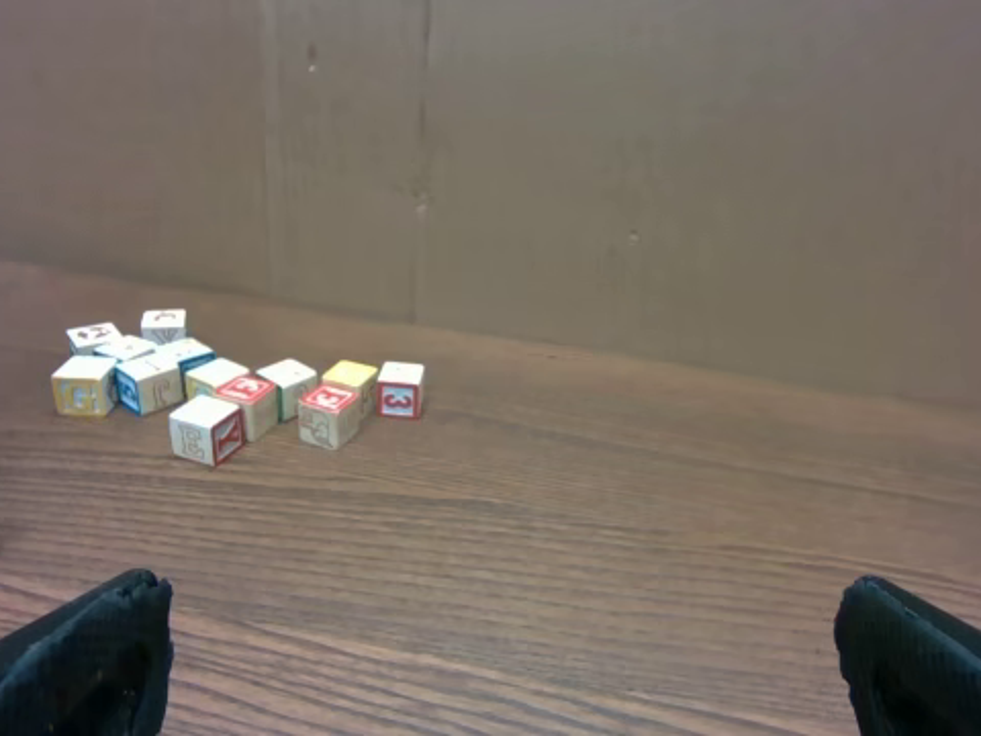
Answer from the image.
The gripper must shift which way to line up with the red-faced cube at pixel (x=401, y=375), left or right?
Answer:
Going by the photo, left.
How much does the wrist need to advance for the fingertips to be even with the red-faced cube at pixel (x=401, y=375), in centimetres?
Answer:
Around 35.7 centimetres forward.
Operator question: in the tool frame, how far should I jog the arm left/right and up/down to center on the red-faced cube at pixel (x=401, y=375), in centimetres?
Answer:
Move the gripper 8.8 centimetres left and 13.3 centimetres down.
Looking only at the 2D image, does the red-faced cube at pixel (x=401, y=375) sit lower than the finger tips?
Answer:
No.
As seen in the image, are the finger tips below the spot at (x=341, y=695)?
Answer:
No.
